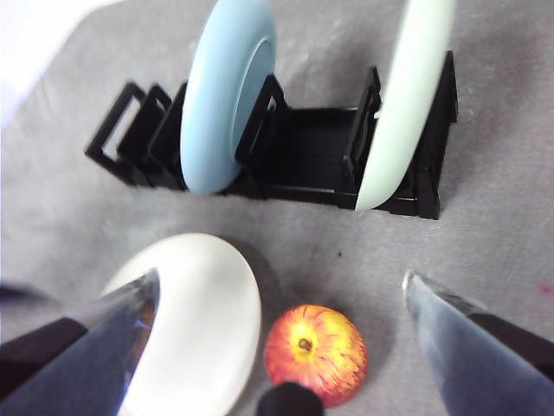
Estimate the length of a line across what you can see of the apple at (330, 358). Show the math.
Actual size ~ 7.3 cm
Edge pixels: (270, 332), (365, 373)
Size in the image = sqrt((365 - 270)**2 + (373 - 332)**2) = 103 px
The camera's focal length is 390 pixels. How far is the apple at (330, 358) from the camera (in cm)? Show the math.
Distance from the camera = focal length * actual size / size in the image = 390 * 7.3 / 103 = 27.6 cm
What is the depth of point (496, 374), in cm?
8.2
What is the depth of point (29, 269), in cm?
53.1
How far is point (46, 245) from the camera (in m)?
0.543
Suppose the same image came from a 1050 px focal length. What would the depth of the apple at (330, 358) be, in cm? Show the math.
Distance from the camera = focal length * actual size / size in the image = 1050 * 7.3 / 103 = 74.4 cm
